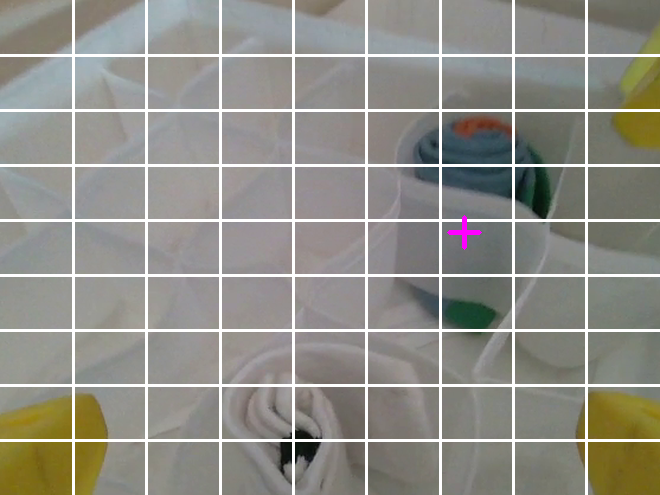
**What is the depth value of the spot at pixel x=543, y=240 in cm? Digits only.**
17.9

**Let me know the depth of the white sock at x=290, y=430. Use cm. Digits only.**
14.1

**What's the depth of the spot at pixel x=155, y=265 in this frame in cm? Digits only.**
19.8

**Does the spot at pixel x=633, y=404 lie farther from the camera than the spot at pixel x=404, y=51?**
nope

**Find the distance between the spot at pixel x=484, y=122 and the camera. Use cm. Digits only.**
22.5

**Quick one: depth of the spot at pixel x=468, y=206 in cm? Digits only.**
19.8

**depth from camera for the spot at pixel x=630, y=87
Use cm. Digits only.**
19.6

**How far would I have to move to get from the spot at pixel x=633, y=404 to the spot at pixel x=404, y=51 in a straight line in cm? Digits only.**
21.3

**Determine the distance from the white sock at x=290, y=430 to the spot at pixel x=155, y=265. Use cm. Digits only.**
9.6

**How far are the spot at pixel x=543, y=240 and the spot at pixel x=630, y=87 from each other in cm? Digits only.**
8.2

